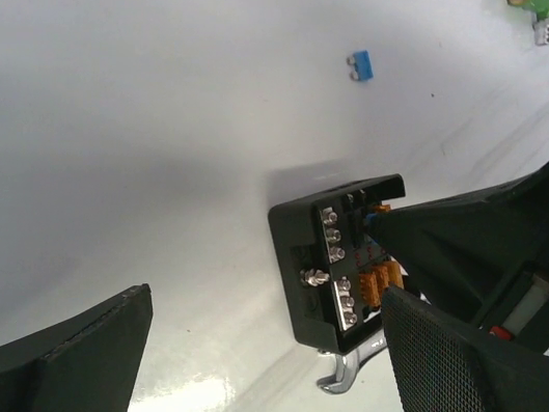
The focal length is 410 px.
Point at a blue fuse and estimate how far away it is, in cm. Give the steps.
Location: (359, 60)
Opposite edges: (356, 52), (363, 81)
Span in pixels = sqrt((363 - 356)^2 + (81 - 52)^2) = 30 px
True span: about 2.0 cm
Depth = focal length * true span / span in pixels = 410 * 2.0 / 30 = 27.3 cm
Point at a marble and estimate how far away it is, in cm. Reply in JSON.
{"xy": [121, 133], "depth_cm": 17.6}
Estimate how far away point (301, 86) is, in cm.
24.4
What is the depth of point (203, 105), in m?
0.201
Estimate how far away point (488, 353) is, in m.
0.083
